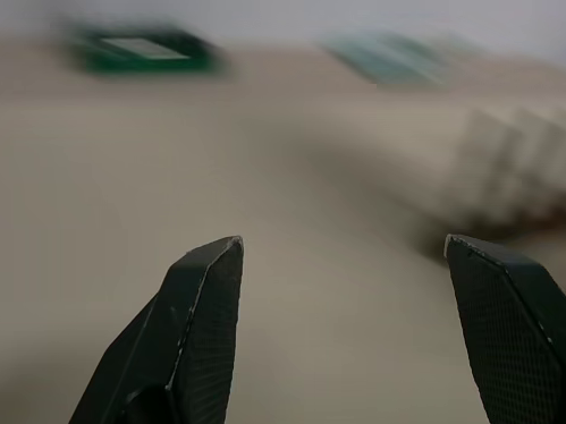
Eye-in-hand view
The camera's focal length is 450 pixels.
1. Now determine: point (124, 349) or point (454, 251), which is farther from the camera?
Point (454, 251).
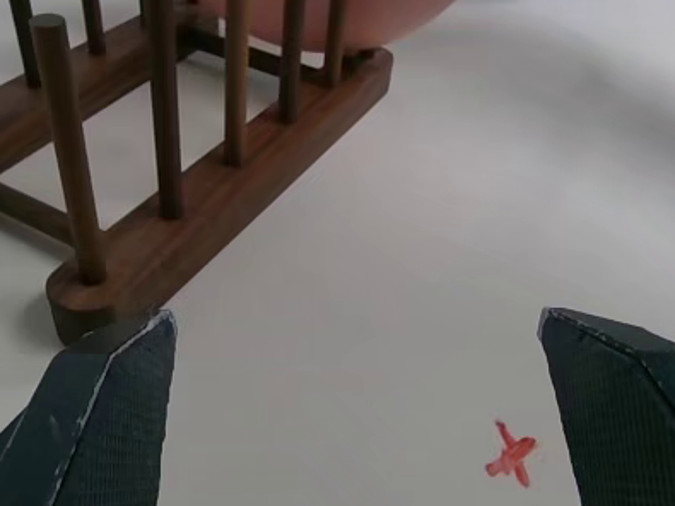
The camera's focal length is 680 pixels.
2. Now determine: point (503, 429) or point (592, 132), which is farther from the camera?
Point (592, 132).
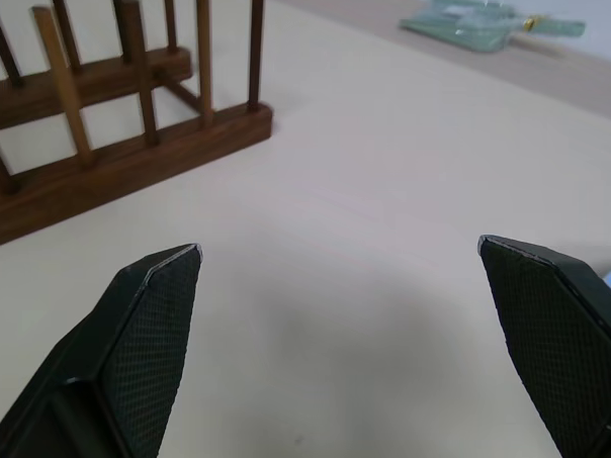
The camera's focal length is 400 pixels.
3. Now determine: point (508, 5) or point (42, 206), which is farther from the camera?
Point (508, 5).
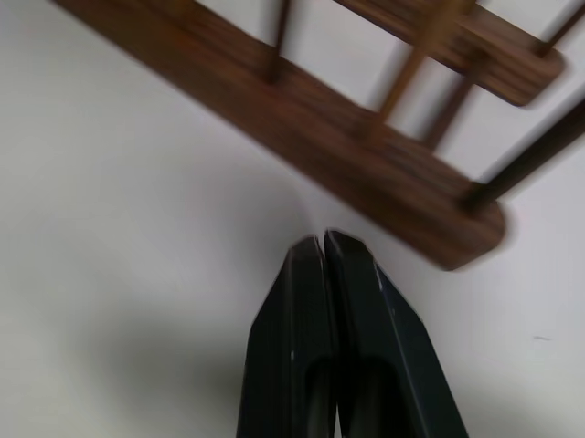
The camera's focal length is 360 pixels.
4. Now determine: point (186, 362) or point (186, 77), which is farther from the camera?
Point (186, 77).
